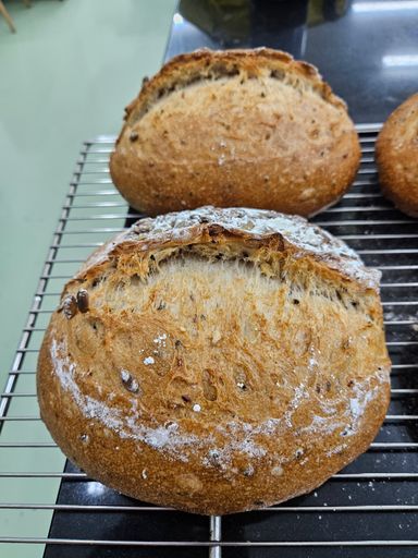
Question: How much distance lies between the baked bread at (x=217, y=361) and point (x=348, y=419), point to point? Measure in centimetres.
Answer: 9 cm

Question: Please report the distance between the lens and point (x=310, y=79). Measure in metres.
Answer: 0.63 m

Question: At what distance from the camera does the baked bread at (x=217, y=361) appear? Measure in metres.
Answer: 0.48 m

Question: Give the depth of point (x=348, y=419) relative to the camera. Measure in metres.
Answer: 0.48 m

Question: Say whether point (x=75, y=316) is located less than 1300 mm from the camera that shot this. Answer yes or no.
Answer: Yes

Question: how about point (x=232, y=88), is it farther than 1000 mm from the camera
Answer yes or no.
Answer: No

